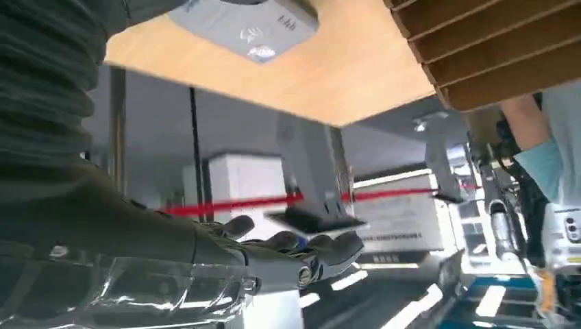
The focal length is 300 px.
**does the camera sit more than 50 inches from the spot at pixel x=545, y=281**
Yes.

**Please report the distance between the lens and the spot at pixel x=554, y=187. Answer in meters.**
About 0.71 meters.

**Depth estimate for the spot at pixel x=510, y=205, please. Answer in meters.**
About 1.72 meters.

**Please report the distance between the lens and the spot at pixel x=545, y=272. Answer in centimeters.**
About 160 centimeters.

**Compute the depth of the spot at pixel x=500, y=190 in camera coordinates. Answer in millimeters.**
About 1729 millimeters.

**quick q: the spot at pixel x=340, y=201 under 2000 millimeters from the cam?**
Yes.

